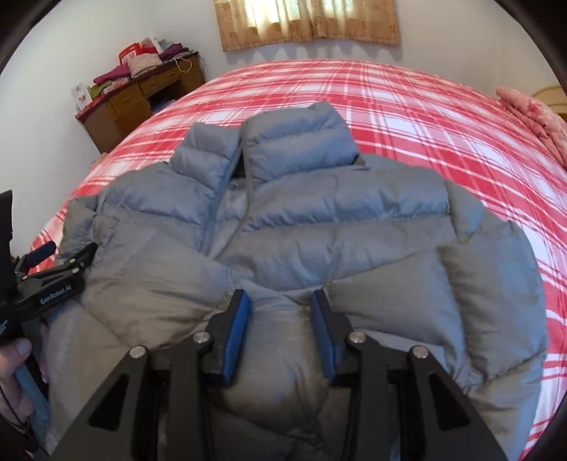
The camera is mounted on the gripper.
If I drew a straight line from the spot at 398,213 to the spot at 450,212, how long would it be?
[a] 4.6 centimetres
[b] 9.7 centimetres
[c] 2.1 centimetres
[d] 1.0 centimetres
[a]
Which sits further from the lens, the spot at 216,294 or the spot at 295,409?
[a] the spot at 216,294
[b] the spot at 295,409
[a]
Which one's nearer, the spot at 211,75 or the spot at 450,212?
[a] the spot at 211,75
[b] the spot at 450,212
[b]
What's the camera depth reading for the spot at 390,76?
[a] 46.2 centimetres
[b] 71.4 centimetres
[a]
